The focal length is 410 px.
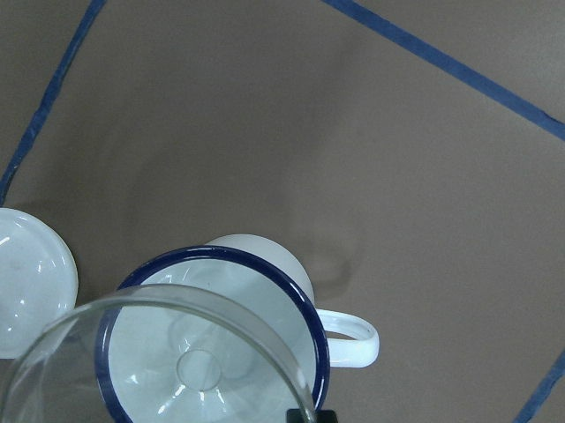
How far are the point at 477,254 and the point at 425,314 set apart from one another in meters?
0.05

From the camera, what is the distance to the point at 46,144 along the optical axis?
0.29m

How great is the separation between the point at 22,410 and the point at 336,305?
0.19 metres

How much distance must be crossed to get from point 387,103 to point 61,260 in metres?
0.25

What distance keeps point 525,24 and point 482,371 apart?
0.758ft

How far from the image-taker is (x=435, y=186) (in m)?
0.27

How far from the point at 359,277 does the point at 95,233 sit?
0.19 metres

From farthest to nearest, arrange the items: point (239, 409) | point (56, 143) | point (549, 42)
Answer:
point (56, 143) > point (549, 42) > point (239, 409)

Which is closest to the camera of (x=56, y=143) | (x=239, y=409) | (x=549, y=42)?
(x=239, y=409)

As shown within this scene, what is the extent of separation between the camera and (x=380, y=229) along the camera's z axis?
0.911 feet

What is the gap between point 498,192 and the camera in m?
0.27

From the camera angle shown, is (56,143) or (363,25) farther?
(56,143)

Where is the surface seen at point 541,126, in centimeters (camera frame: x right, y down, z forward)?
(16.8, -5.7, 26.5)

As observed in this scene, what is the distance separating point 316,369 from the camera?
0.613 feet

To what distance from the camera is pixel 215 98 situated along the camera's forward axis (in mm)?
279

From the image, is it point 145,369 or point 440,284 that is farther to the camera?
point 440,284

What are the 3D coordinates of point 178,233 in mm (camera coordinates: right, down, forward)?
(-73, 13, 288)

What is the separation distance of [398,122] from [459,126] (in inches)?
1.55

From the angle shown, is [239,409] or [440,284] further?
[440,284]

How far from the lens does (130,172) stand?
0.29 metres

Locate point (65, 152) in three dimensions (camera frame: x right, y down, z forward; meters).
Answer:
(-0.153, -0.043, 0.289)

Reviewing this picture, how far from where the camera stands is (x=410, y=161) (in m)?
0.27

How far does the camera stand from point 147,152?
285 mm
